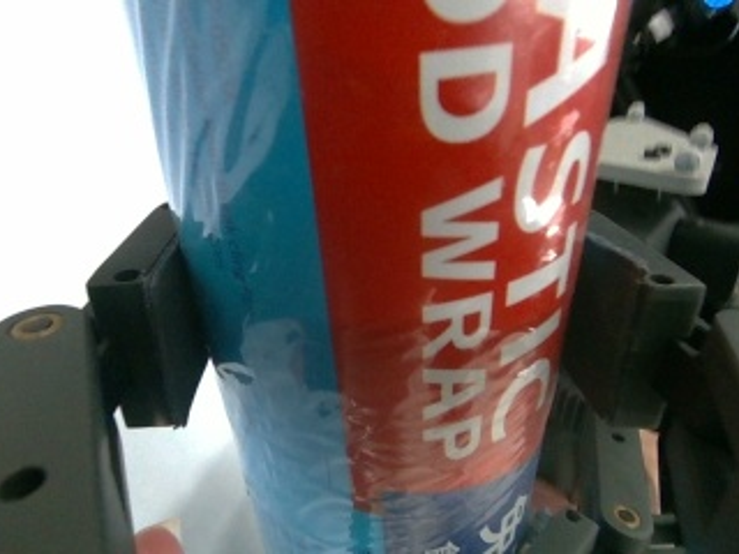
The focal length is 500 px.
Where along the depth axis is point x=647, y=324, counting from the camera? Point x=647, y=324 sits about 78 mm away.
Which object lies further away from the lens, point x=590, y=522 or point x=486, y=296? That would be point x=590, y=522.
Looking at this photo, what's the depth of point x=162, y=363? Depth: 77 mm.
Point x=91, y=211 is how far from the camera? 239 mm, roughly.
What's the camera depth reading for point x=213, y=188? Close to 65 mm.
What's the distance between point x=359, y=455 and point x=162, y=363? They're about 34 mm apart.
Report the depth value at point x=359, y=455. I'd estimate 80 mm.
